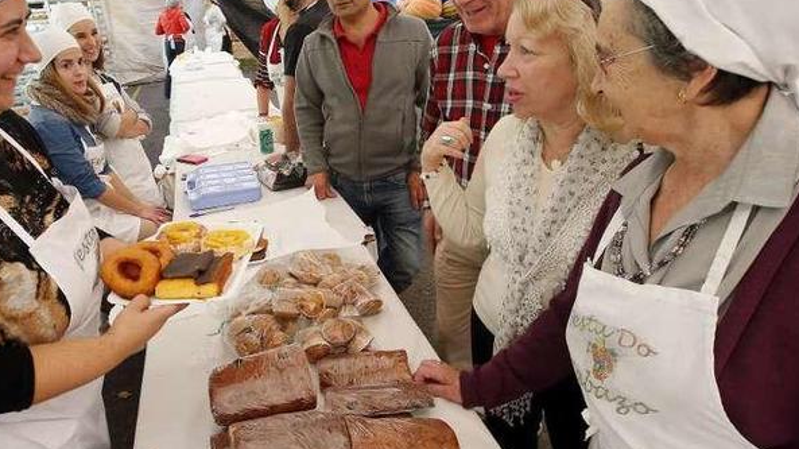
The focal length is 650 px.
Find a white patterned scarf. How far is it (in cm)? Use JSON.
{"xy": [543, 227], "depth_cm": 142.7}
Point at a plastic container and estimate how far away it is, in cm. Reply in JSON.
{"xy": [222, 185], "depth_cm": 237.2}
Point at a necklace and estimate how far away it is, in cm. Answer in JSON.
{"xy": [654, 266], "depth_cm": 105.1}
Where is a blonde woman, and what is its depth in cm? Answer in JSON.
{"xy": [534, 202], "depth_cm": 146.8}
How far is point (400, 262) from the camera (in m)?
2.677
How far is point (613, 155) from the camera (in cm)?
137.4
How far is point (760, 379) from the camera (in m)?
0.924
